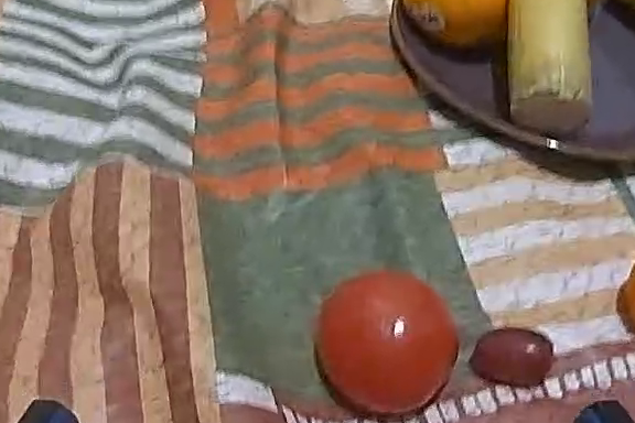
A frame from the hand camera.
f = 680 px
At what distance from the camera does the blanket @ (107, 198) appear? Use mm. 243 millimetres
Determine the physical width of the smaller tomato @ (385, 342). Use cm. 4.5 centimetres
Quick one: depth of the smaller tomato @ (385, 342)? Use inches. 8.0 inches
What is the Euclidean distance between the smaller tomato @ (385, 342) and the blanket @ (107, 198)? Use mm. 116 millimetres
